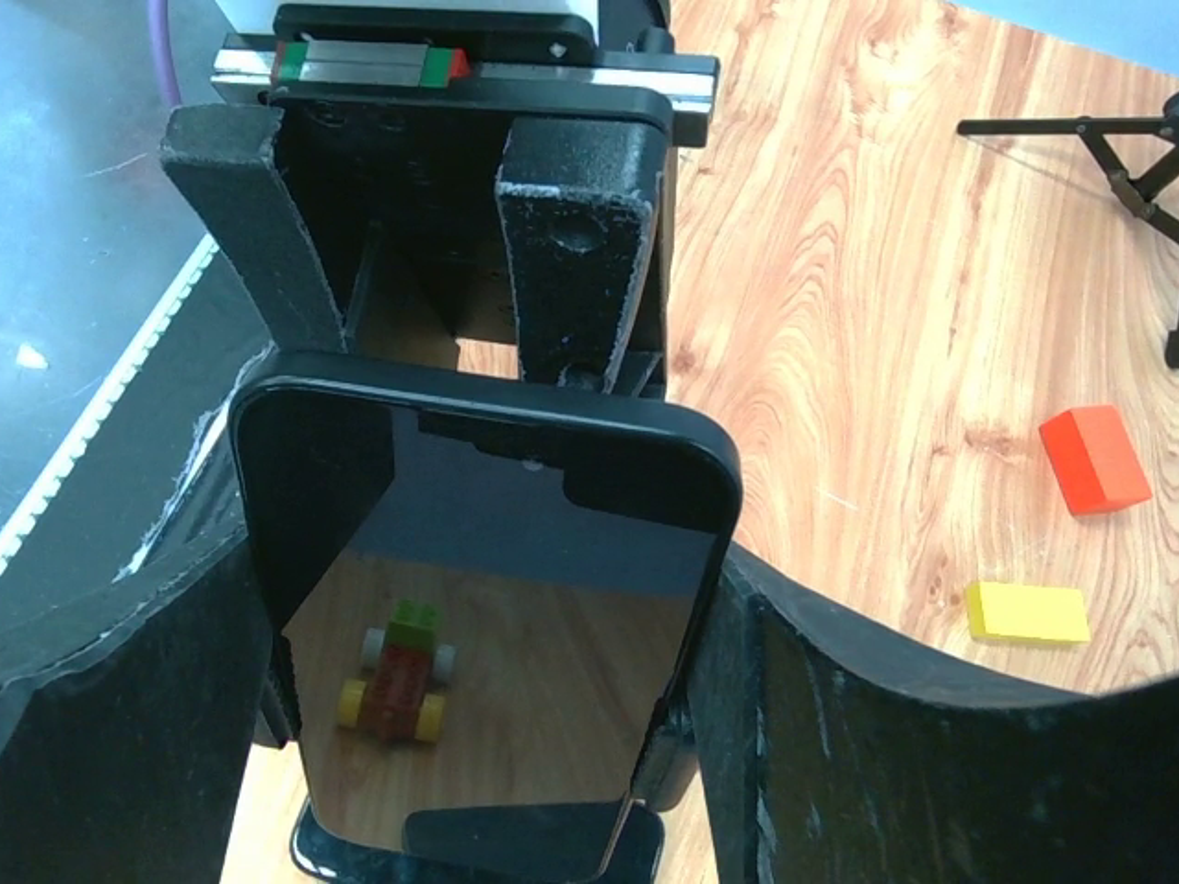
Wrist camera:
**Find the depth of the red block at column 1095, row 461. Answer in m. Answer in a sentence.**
Seen from the camera, the red block at column 1095, row 461 lies at a depth of 0.387 metres.

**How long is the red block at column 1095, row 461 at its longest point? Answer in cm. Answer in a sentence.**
The longest visible dimension of the red block at column 1095, row 461 is 5.3 centimetres.

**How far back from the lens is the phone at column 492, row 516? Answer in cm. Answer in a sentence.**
The phone at column 492, row 516 is at a depth of 11.7 centimetres.

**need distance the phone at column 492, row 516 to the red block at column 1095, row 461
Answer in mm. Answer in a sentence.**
The phone at column 492, row 516 and the red block at column 1095, row 461 are 398 millimetres apart.

